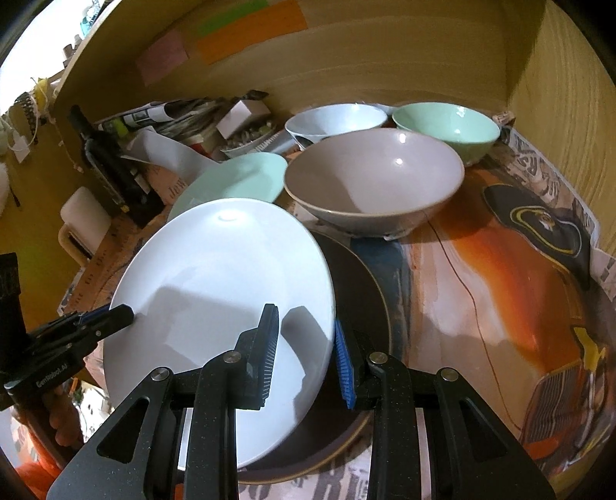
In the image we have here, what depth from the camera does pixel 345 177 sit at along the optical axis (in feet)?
0.81

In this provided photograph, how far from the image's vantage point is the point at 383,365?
7.3cm

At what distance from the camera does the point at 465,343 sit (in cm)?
11.4

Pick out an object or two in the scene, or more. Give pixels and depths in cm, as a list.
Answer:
- dark brown plate (362, 292): 14.0 cm
- green bowl (442, 127): 26.7 cm
- mauve bowl (377, 180): 24.4 cm

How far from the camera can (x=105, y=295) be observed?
0.854 ft

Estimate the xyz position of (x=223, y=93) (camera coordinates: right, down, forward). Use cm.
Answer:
(-15.2, -31.5, 36.7)

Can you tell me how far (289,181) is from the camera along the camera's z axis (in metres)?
0.20

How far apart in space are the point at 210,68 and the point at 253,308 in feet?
1.48

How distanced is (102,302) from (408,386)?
0.38 metres

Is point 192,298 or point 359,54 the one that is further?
point 359,54

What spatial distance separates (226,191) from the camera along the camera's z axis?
32.4cm

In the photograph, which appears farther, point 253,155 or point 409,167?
point 253,155

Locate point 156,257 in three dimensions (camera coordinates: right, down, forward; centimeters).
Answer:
(-13.2, 0.2, 18.8)

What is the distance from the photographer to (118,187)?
0.31 meters

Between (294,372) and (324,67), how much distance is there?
0.41m

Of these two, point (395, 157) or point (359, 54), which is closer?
point (395, 157)

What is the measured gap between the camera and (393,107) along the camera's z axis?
30.2cm

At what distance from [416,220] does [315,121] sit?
286 millimetres
